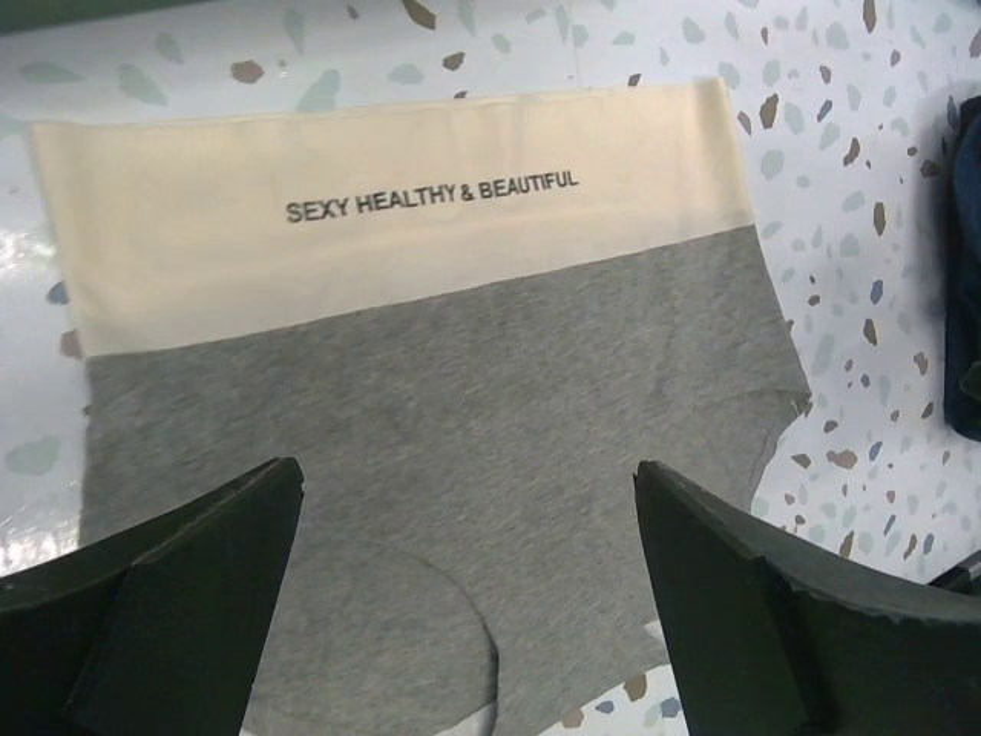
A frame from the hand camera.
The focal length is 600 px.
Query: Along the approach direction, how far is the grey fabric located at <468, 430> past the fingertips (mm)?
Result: approx. 73 mm
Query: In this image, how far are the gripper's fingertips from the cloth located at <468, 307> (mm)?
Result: approx. 118 mm
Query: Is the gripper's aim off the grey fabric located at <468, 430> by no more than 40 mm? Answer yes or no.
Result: no
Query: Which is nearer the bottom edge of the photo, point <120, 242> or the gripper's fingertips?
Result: the gripper's fingertips
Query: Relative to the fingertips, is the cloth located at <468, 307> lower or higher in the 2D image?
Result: higher
